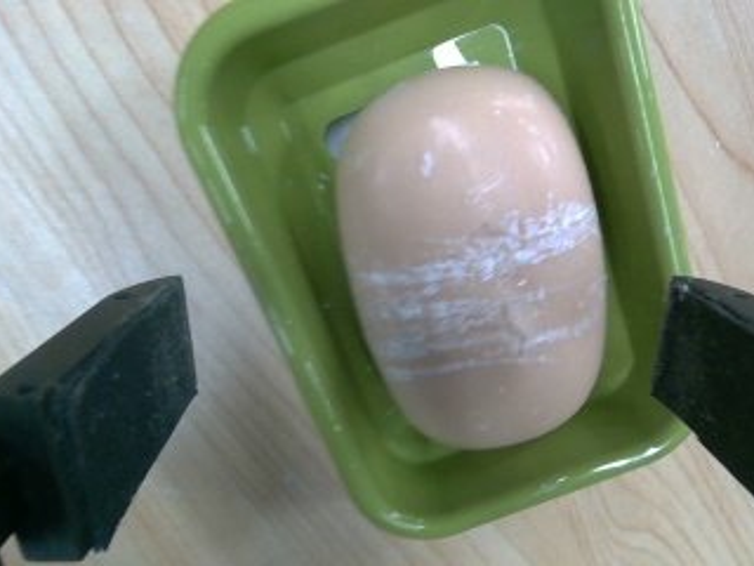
Q: How much does the soap bar measure along its longest side? Use cm.
A: Estimated 8.8 cm.
Q: teleop here, will the soap bar fit between the pads at 3 cm open? Yes or no?
A: no
Q: Need depth of the soap bar from the camera. Use cm.
A: Maybe 10.4 cm.
Q: How far apart are the green dish @ (290, 62) and the soap bar @ (467, 211) in real space, point to point? Use cm.
A: About 5.5 cm apart.
